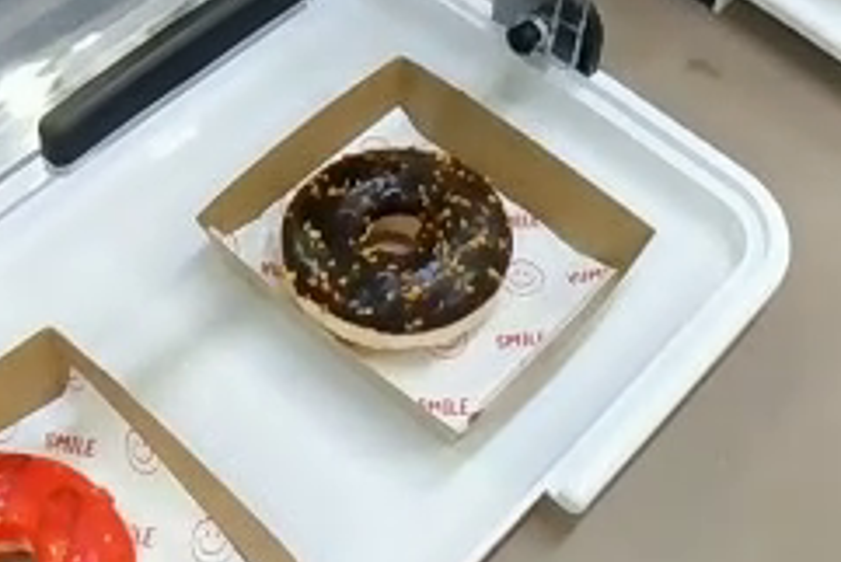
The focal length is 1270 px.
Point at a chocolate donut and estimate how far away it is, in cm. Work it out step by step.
Location: (396, 232)
Endpoints: (284, 247), (511, 247)
Span in the image = 511 - 284 = 227 px
True span ≈ 9.0 cm
Distance from the camera = focal length × true span / span in the image = 1270 × 9.0 / 227 = 50.4 cm
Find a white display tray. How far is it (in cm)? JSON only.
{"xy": [389, 511], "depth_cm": 46.8}
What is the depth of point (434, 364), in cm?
50.3
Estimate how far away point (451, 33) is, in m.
0.598
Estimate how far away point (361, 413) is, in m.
0.490
